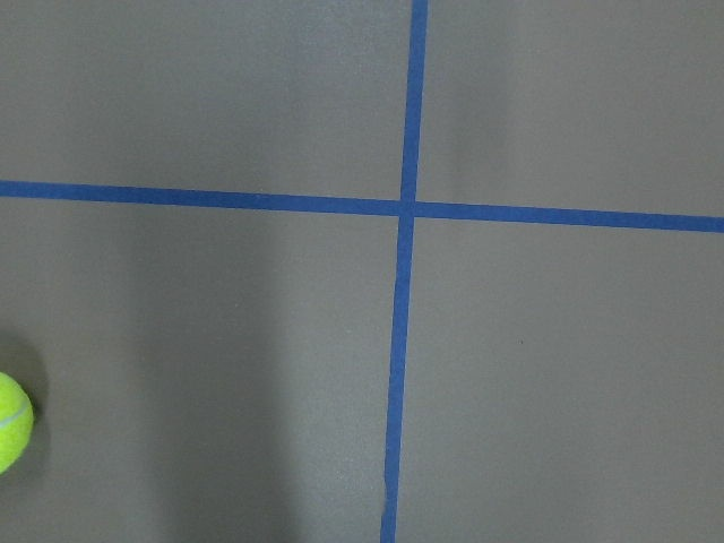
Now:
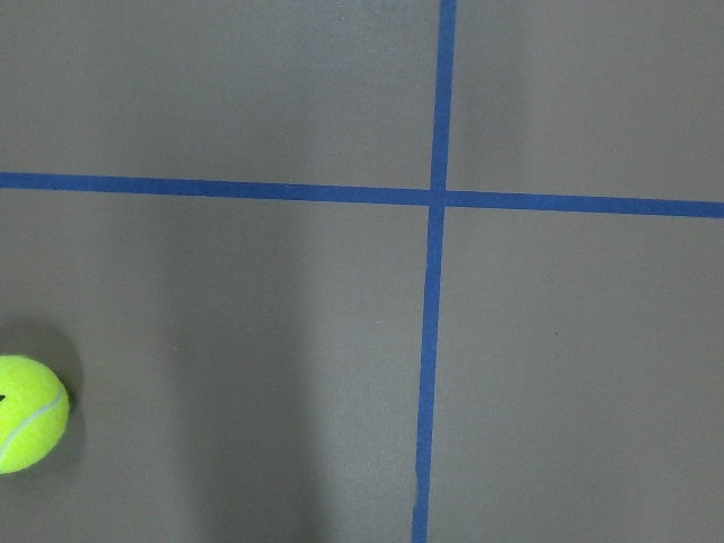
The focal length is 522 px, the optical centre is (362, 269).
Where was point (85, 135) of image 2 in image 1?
[52, 141]
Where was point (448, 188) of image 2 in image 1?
[418, 199]
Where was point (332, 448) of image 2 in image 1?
[301, 457]
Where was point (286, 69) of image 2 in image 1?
[258, 79]
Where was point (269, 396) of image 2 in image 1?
[239, 405]
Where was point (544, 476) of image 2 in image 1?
[510, 483]
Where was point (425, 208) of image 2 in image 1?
[396, 219]
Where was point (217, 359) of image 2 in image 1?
[186, 368]
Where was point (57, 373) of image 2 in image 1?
[20, 384]
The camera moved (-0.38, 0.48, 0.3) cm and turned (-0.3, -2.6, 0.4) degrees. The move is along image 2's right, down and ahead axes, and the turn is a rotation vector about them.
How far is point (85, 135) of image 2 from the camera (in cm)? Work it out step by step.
In image 1: (52, 141)
Lens distortion: small
Corrected for the turn = (52, 141) rotated by (0.3, 2.6, -0.4) degrees = (82, 143)
Shift in y = 143 - 135 = 8 px, too small to triangulate
Estimated depth ≈ 33.1 cm
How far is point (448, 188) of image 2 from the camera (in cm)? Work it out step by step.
In image 1: (418, 199)
Lens distortion: small
Corrected for the turn = (418, 199) rotated by (0.3, 2.6, -0.4) degrees = (442, 195)
Shift in y = 195 - 188 = 7 px, too small to triangulate
Estimated depth ≈ 33.2 cm
